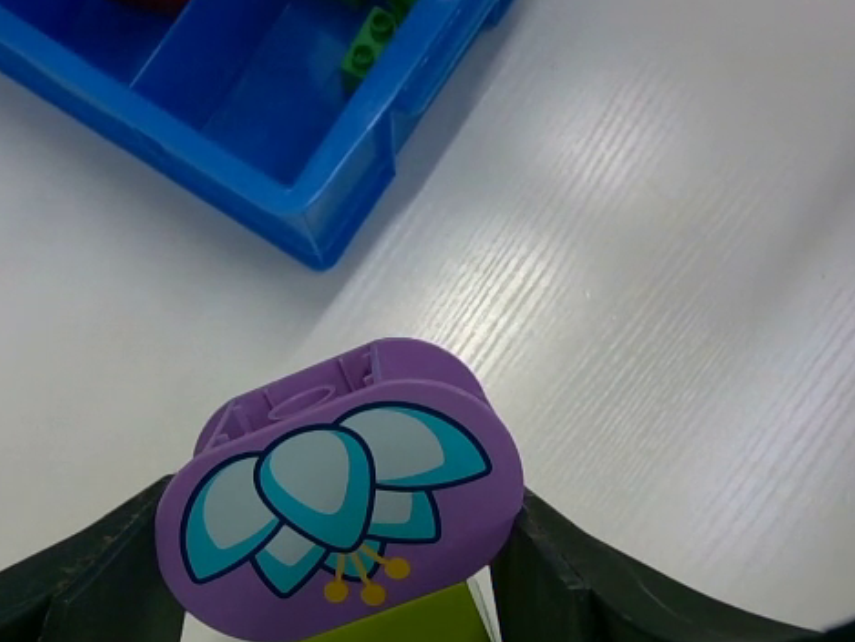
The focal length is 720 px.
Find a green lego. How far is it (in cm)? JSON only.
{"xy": [363, 46], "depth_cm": 29.5}
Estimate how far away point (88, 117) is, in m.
0.306
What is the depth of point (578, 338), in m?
0.299
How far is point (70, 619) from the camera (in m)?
0.086
